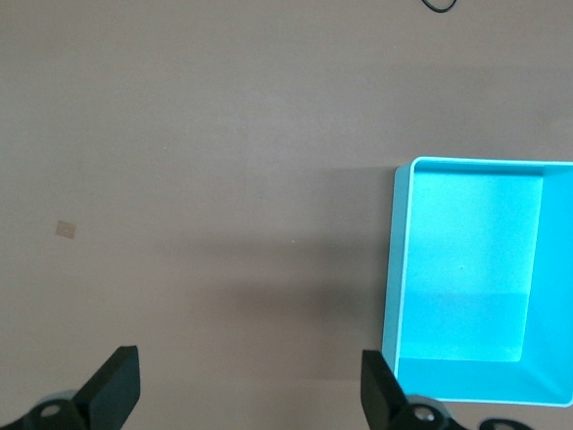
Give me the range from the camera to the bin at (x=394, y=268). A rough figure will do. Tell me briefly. 542 mm.
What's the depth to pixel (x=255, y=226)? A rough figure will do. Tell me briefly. I'd estimate 577 mm.
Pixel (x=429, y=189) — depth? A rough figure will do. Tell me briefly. It's roughly 569 mm from the lens.
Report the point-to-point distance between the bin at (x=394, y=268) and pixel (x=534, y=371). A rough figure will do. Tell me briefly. Approximately 269 mm.
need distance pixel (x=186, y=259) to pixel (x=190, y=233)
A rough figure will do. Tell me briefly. That's roughly 40 mm.
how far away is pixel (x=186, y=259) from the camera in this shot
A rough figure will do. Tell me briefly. 582 mm, roughly.
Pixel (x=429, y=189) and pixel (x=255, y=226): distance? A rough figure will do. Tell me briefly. About 267 mm.
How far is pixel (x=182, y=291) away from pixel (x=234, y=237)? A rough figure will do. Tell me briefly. That's roughly 119 mm.
